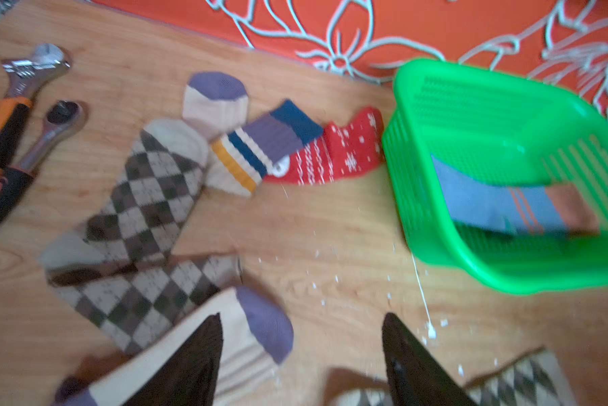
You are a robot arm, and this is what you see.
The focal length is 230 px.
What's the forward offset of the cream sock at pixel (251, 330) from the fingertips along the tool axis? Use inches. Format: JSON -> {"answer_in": 2.7}
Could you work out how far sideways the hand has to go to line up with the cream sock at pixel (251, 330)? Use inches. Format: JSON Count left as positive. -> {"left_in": 1.7}
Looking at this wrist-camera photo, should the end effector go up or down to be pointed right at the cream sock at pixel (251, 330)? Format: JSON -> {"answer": "down"}
